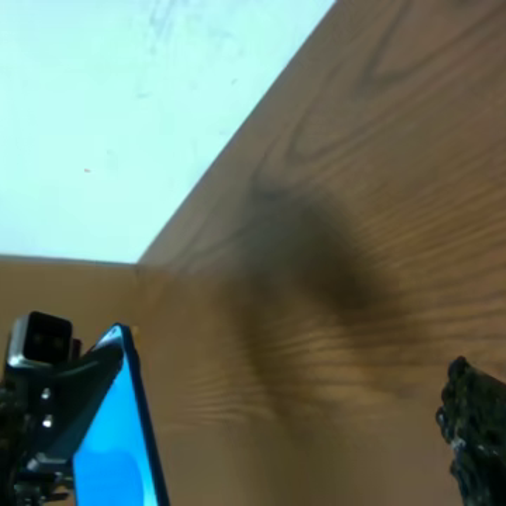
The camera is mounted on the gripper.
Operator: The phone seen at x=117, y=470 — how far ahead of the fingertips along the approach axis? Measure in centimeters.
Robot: about 11.4 centimeters
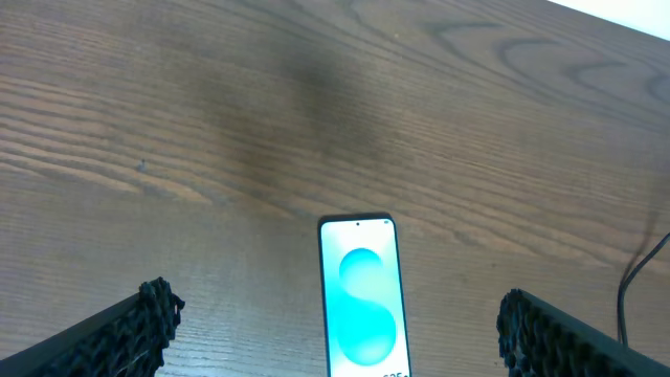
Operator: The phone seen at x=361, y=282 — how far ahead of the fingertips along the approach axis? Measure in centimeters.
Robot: about 17.2 centimeters
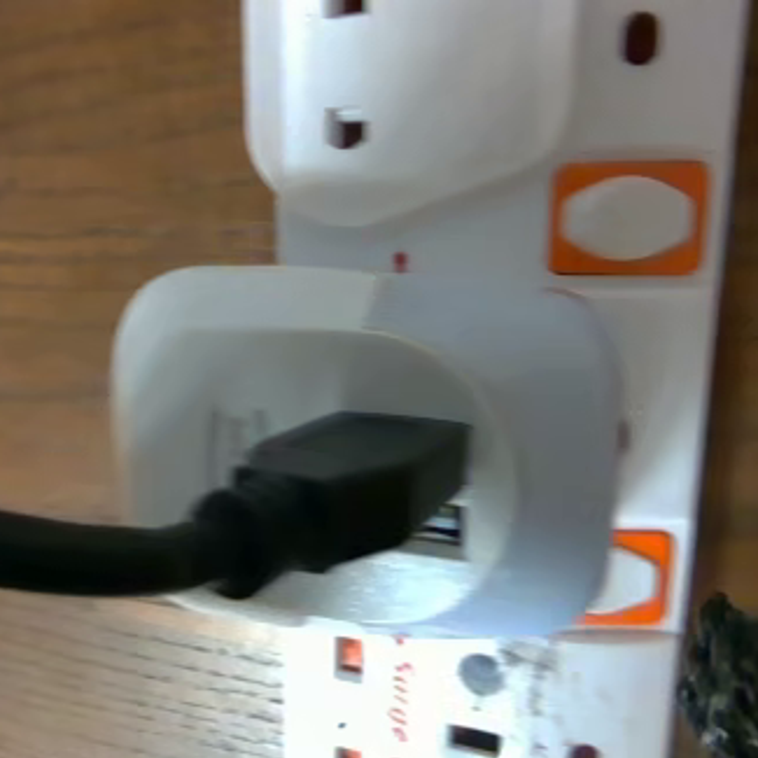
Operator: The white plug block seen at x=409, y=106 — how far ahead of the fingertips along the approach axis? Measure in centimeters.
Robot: about 4.4 centimeters
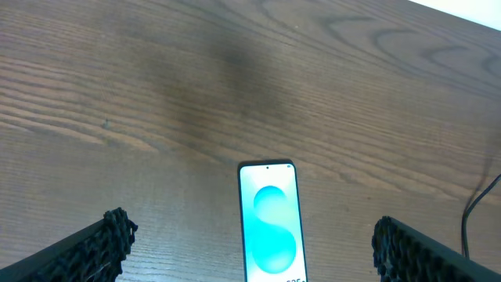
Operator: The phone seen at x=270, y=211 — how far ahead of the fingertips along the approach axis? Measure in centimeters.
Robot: about 17.2 centimeters
